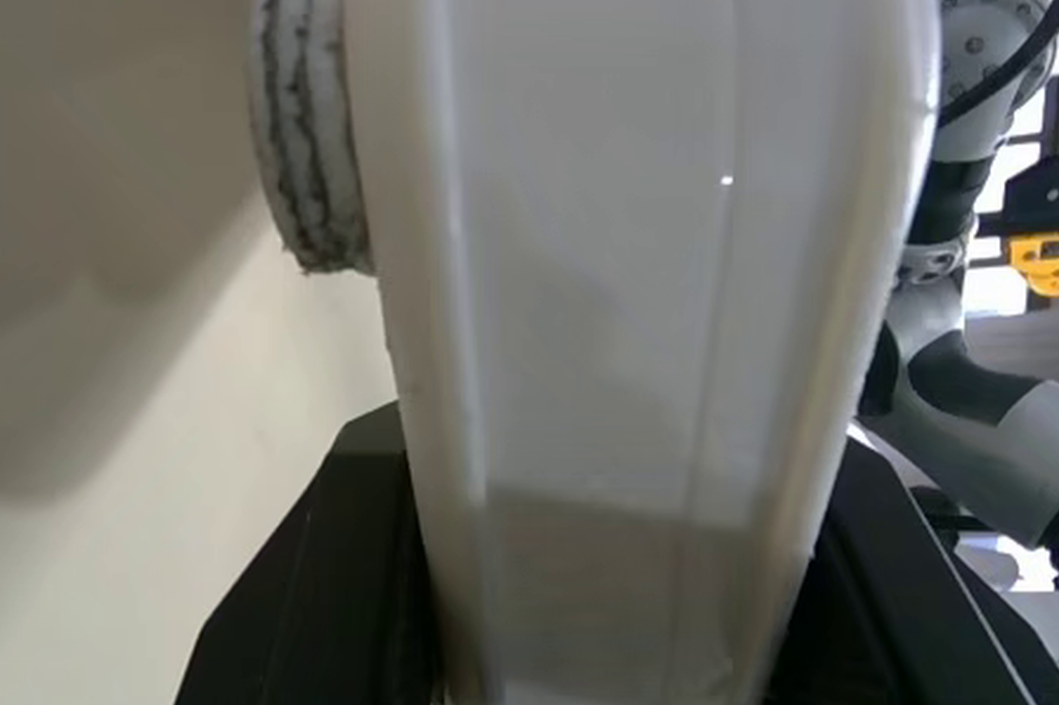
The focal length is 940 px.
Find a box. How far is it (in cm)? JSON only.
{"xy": [627, 261], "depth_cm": 5.8}
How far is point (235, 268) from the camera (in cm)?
14.9
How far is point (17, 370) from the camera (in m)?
0.108
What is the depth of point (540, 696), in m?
0.074
